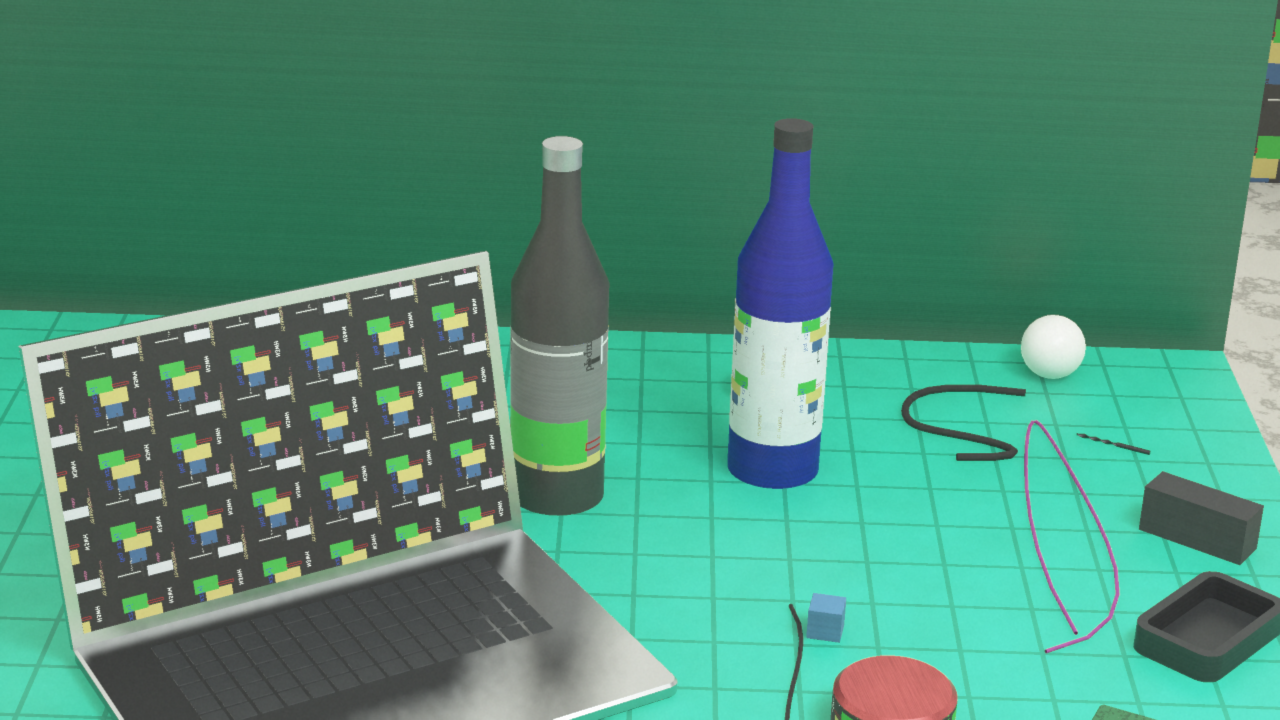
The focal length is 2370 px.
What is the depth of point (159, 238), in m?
2.20
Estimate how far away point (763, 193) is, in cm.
217.3
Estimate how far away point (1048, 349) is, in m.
2.10
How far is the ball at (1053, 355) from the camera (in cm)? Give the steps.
Real span ≈ 5.6 cm
Edge pixels: (1053, 315), (1053, 378)
Apparent span = 378 − 315 = 63 px
Depth = focal length × real span ÷ apparent span = 2370 × 5.6 ÷ 63 = 210.7 cm
